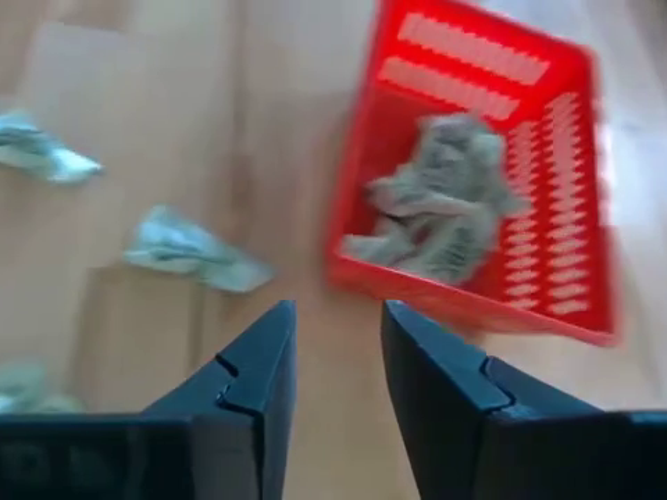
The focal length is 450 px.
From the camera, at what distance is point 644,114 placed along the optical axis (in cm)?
31.6

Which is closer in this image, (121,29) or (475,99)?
(121,29)

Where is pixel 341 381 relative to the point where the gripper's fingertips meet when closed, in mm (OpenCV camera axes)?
(-1, 37, 81)

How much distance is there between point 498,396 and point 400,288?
98 millimetres

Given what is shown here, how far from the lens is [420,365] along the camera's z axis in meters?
0.08

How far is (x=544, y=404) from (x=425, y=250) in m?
0.16

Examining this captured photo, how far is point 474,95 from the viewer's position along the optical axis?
0.834 feet

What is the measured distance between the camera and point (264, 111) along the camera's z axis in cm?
23.2

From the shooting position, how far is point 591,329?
0.570 ft

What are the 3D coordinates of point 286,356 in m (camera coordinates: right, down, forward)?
(-0.008, 0.019, 0.080)

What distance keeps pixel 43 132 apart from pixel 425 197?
177 millimetres

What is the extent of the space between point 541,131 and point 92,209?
0.734ft

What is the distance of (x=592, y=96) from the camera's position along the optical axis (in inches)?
8.61

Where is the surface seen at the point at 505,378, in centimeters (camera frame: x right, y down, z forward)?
(2.6, 1.9, 7.0)

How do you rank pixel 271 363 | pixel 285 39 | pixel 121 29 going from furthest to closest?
pixel 285 39 → pixel 121 29 → pixel 271 363

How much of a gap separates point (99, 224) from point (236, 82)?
4.04 inches

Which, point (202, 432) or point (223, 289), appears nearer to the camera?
point (202, 432)

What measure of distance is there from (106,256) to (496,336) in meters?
0.18

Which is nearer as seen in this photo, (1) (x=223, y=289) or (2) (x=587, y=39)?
(1) (x=223, y=289)

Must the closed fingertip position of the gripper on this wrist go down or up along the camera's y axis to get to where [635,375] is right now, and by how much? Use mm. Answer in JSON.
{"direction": "down", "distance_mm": 45}

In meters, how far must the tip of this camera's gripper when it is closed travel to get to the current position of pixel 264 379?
0.04

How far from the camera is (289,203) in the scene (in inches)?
8.49

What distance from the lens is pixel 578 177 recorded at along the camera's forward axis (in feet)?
0.69

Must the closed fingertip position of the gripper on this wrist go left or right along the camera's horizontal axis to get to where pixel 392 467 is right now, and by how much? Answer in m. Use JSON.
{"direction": "right", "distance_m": 0.020}

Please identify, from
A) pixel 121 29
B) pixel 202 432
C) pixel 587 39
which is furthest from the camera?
pixel 587 39

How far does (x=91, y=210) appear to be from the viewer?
18.7cm

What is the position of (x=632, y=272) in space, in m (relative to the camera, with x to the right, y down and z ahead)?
(0.165, 0.013, 0.259)
